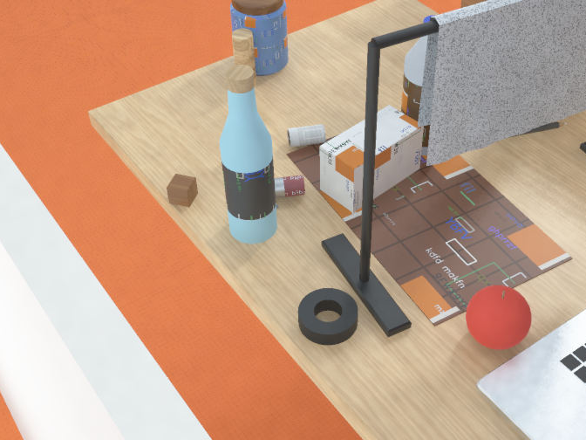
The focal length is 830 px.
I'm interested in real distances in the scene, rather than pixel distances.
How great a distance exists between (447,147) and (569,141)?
0.371 meters

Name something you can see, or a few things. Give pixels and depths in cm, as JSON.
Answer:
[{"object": "bottle", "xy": [247, 162], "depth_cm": 93.3}, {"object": "battery", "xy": [289, 186], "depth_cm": 106.6}]

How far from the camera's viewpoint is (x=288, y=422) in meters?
1.754

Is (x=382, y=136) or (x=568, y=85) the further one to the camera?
(x=382, y=136)

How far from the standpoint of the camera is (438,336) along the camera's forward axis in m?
0.911

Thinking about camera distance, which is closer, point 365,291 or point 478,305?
point 478,305

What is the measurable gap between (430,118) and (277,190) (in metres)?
0.277

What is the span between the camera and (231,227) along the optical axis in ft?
3.361

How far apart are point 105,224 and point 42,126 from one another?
1.665ft

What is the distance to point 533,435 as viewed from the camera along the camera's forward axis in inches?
31.67

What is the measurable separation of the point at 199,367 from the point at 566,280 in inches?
42.51

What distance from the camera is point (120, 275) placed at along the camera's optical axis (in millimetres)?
2076

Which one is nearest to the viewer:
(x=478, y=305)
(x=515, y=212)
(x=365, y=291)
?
(x=478, y=305)

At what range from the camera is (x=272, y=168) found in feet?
3.180

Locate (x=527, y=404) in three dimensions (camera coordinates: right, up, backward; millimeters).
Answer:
(238, -187, -830)

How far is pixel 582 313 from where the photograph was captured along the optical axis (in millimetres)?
911

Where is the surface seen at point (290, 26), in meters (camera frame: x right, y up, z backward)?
(-0.008, 0.678, -2.903)

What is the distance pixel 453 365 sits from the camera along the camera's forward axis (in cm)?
88.2
